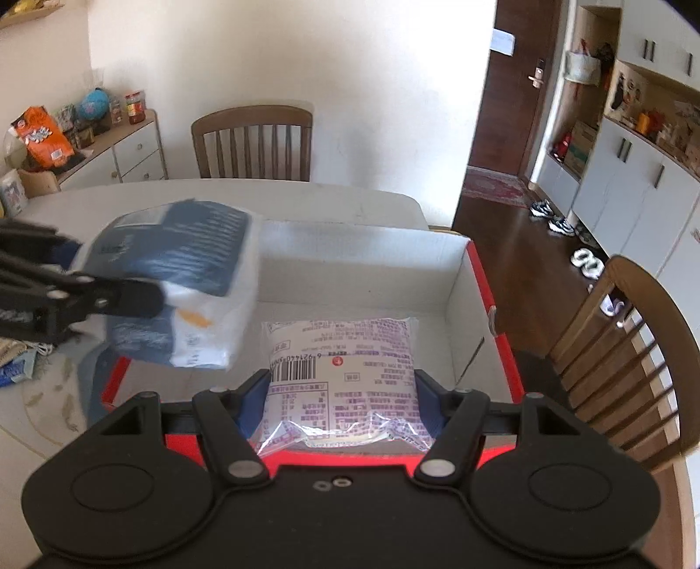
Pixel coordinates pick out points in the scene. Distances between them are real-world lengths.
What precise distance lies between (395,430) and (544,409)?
0.062 meters

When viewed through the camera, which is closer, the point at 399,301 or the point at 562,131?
the point at 399,301

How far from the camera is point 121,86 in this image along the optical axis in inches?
36.25

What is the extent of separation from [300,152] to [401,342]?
3.715 feet

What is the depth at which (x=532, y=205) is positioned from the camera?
2.156 meters

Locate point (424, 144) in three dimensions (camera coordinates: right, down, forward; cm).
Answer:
(30.8, -58.0, 110.3)

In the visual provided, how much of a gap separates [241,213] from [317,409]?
0.384 ft

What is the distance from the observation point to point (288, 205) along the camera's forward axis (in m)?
0.531

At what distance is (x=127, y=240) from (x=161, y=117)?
132.5 centimetres

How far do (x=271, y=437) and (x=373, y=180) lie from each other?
1.239 metres

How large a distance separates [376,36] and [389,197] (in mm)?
741

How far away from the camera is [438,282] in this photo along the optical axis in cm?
33.7

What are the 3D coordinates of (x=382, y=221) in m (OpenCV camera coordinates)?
(0.064, -0.124, 0.510)

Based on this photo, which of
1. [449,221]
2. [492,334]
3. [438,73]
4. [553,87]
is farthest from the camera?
[553,87]

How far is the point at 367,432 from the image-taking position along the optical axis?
119 mm

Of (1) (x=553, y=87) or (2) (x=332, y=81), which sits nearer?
(2) (x=332, y=81)

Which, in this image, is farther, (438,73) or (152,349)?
(438,73)

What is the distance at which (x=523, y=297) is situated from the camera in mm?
1500

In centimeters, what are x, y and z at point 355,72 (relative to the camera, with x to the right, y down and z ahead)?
(4.6, -78.3, 93.6)

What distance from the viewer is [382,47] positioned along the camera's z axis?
2.814 feet

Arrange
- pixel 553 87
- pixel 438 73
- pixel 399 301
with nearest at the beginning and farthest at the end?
pixel 399 301 < pixel 438 73 < pixel 553 87

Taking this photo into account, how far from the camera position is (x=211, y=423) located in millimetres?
72

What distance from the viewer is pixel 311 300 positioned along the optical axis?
0.365 metres
